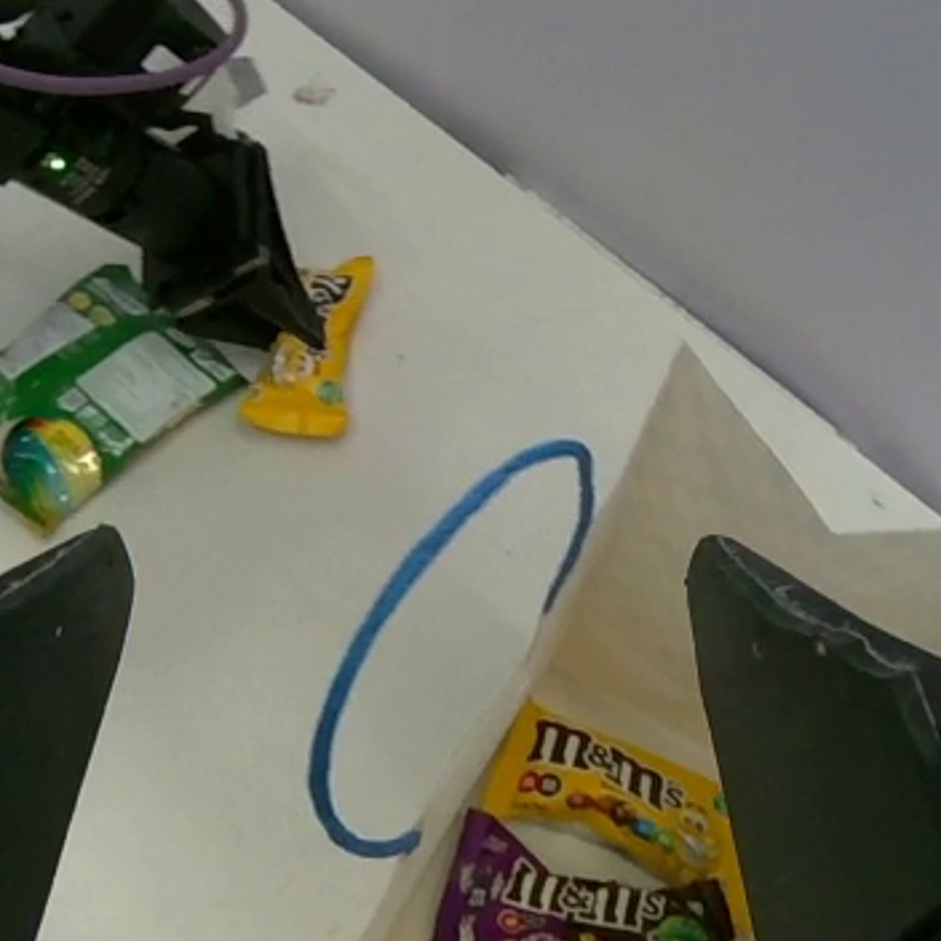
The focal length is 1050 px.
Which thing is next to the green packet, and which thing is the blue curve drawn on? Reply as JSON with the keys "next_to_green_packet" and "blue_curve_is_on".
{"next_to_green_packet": "small yellow packet", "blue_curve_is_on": "white surface"}
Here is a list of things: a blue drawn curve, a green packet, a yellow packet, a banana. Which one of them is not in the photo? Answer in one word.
Banana
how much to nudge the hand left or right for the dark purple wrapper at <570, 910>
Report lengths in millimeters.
right by 59 mm
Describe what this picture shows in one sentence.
A black robot gripper touches a small yellow candy packet beside a green packet on a white surface marked with a blue curve, while more M&M's packets lie by a pale upright sheet between two dark gripper fingers in the foreground.
